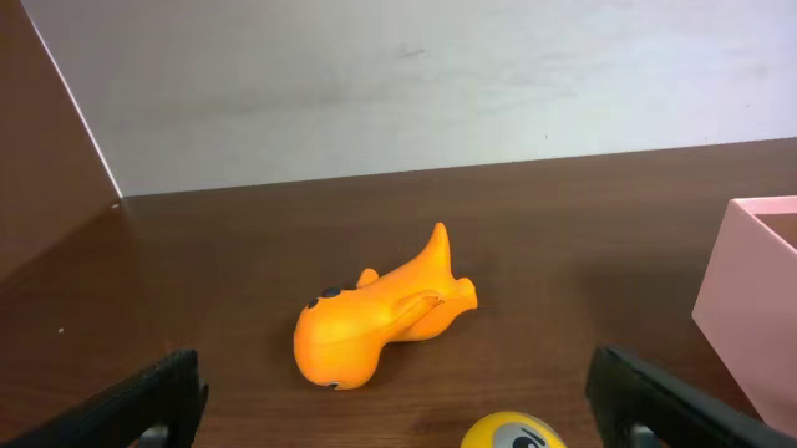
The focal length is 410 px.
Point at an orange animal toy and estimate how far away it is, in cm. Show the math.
Location: (372, 330)
Edges: (298, 367), (451, 272)
Size in the image = sqrt((451 - 298)**2 + (367 - 272)**2) = 180 px
Actual size ~ 13.0 cm
Depth = focal length * actual size / size in the image = 410 * 13.0 / 180 = 29.6 cm
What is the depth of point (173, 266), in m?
0.475
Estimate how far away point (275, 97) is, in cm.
59.2
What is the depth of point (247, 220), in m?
0.553
